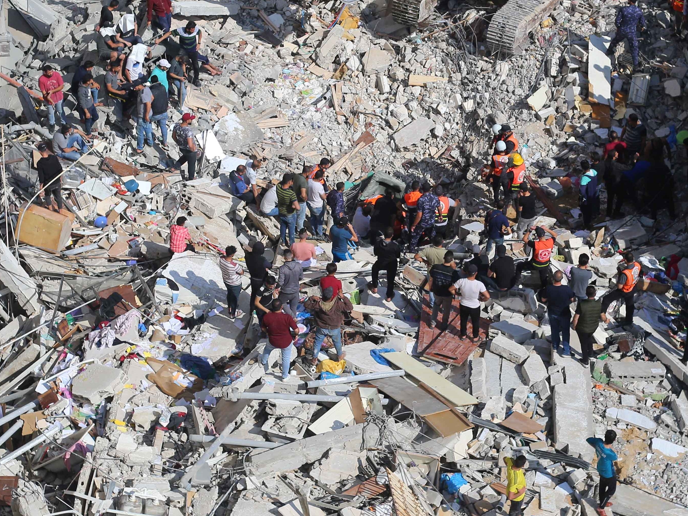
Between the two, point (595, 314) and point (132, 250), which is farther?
point (132, 250)

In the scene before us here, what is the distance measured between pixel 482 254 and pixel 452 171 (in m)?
3.67

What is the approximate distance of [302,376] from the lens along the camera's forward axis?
16.9m

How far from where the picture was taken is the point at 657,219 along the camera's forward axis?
65.1 ft

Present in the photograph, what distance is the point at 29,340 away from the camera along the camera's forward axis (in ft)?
59.5

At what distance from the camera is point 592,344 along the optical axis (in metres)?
17.2

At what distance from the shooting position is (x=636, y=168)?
19296 mm

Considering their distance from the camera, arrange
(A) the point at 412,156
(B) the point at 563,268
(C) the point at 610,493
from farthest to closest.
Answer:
(A) the point at 412,156 > (B) the point at 563,268 > (C) the point at 610,493

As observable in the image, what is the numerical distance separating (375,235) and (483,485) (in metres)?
5.50

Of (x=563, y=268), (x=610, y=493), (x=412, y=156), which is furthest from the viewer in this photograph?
(x=412, y=156)

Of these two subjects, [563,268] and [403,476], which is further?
[563,268]

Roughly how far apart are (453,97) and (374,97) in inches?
55.8

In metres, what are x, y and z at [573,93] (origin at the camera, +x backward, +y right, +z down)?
(-21.69, 3.84, -2.76)

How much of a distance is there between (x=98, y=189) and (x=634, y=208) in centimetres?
828

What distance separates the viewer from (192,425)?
16.2 meters

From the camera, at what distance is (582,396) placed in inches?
654

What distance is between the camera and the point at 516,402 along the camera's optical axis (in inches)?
656

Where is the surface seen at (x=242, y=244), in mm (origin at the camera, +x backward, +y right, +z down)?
(-20349, -1536, -215)

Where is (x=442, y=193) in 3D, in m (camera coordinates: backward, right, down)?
(-21.73, 1.63, -1.08)

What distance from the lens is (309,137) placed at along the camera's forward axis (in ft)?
74.4

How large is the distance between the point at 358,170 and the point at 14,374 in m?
7.03

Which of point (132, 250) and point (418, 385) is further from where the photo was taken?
point (132, 250)

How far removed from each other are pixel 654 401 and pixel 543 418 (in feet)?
5.19
